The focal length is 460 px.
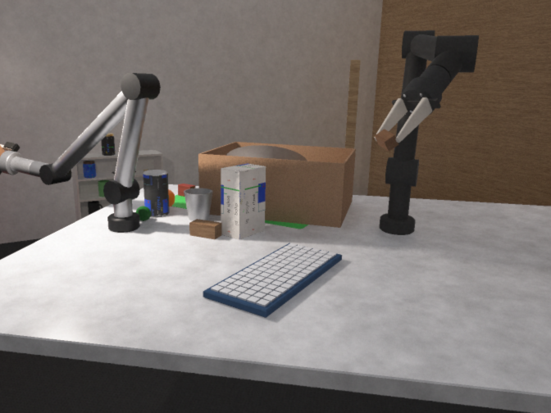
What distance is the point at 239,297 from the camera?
29.89 inches

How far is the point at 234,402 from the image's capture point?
5.937 feet

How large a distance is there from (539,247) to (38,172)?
1346 millimetres

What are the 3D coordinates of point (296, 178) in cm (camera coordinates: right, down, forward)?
(5.5, -7.4, 119.4)

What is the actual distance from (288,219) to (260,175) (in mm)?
179

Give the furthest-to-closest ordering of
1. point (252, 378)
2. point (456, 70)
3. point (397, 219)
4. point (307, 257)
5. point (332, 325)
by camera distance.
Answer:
1. point (397, 219)
2. point (307, 257)
3. point (456, 70)
4. point (332, 325)
5. point (252, 378)

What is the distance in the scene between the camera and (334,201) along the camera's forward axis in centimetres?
118.3

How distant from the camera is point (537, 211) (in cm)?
141.6

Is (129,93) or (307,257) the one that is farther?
(129,93)

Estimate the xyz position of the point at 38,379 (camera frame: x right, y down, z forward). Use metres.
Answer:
(-0.998, 0.730, 1.915)

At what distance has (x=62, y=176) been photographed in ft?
4.305

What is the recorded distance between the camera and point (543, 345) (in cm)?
67.0

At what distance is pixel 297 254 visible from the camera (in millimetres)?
956

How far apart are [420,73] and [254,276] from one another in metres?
0.677

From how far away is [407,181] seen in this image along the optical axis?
1.124m

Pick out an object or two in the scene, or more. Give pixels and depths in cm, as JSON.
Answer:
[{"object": "keyboard", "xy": [272, 279], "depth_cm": 82.9}, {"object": "block", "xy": [205, 229], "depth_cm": 108.7}]

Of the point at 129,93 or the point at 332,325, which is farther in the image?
the point at 129,93

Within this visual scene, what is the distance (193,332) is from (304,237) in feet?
1.610
